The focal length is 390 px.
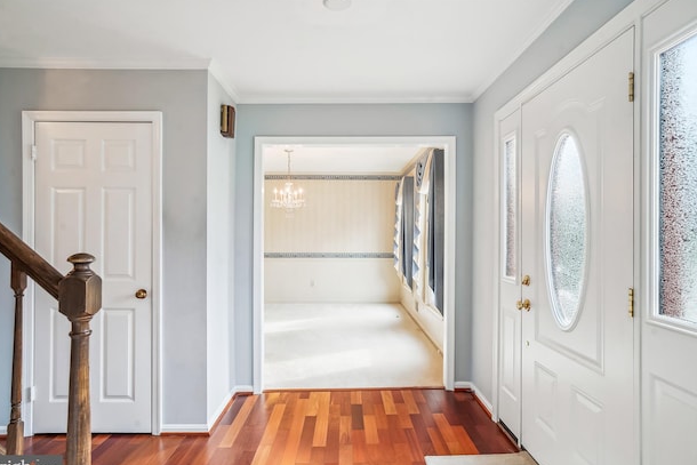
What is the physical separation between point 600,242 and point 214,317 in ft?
7.98

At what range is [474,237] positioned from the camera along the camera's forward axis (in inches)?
132

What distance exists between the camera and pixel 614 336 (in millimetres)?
1613

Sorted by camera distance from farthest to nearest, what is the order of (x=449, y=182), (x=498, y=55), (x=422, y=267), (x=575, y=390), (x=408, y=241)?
1. (x=408, y=241)
2. (x=422, y=267)
3. (x=449, y=182)
4. (x=498, y=55)
5. (x=575, y=390)

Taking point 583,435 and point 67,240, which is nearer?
point 583,435

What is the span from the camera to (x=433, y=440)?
2547 millimetres

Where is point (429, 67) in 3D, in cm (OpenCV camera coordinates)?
(57, -116, 277)

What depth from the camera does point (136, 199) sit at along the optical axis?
2.64 meters

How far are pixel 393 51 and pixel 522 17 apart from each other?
2.51 ft

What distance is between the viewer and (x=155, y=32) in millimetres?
2310

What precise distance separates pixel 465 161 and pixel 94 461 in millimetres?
3376

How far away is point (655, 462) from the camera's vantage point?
1.40 m

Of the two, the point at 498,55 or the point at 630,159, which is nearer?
the point at 630,159

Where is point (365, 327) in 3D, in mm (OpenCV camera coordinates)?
(240, 1376, 5671)

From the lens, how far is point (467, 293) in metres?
3.39

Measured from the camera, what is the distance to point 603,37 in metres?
1.67

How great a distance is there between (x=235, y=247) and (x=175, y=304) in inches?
31.6

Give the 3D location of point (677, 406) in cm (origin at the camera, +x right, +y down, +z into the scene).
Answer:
(111, 59, 132)

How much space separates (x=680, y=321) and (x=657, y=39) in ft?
3.21

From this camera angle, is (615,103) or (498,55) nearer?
(615,103)

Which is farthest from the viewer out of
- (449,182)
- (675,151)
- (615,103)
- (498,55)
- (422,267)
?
(422,267)

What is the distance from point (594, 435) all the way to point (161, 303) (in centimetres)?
257

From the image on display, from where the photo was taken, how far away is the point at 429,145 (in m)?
3.42
